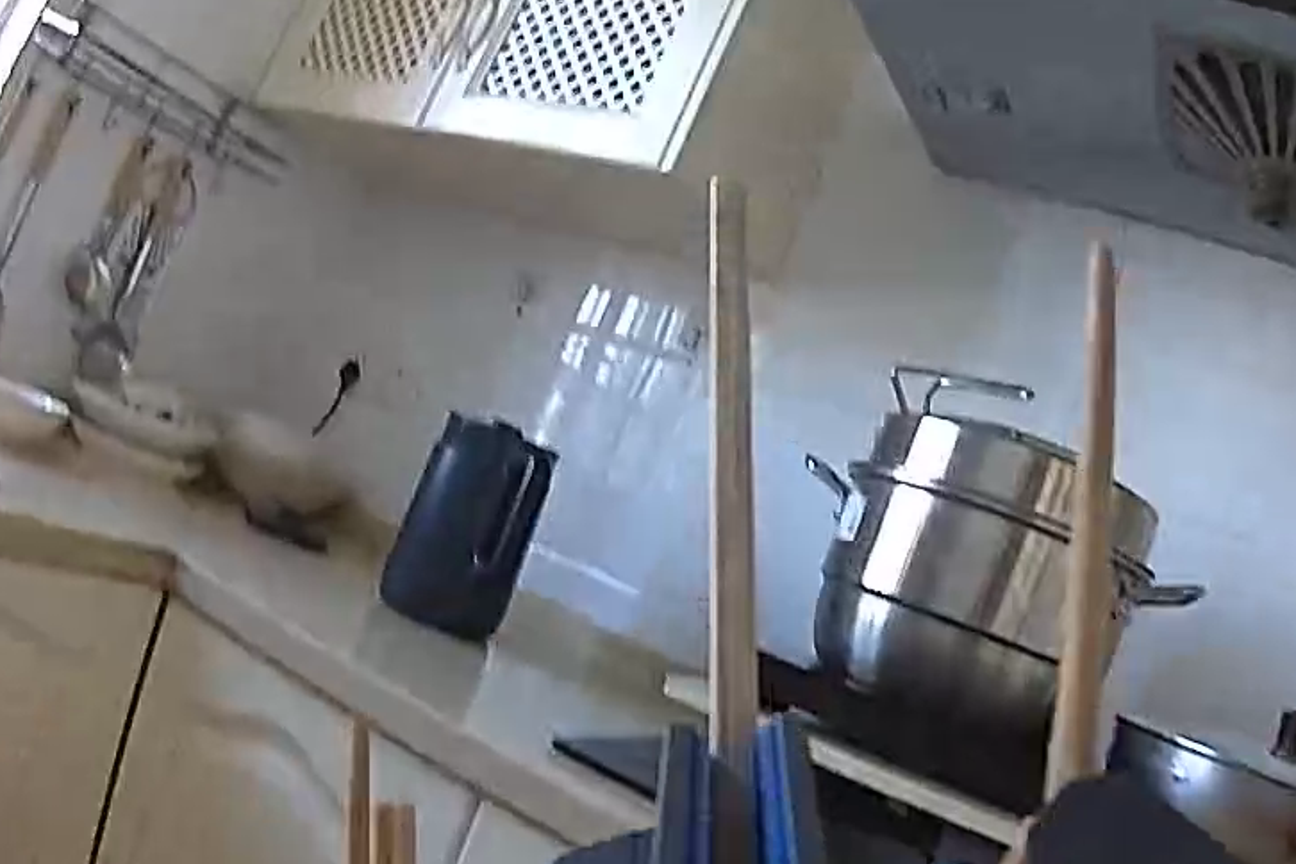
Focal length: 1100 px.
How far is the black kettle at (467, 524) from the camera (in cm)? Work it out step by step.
Physical size ≈ 13.5 cm
Edge pixels: (409, 504), (527, 546)
Apparent size = √((527 - 409)² + (546 - 504)²) = 125 px
Distance from the camera = focal length × physical size / apparent size = 1100 × 13.5 / 125 = 118.8 cm
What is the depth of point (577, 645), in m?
1.355
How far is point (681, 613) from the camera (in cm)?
139.5
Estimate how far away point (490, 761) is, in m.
0.766
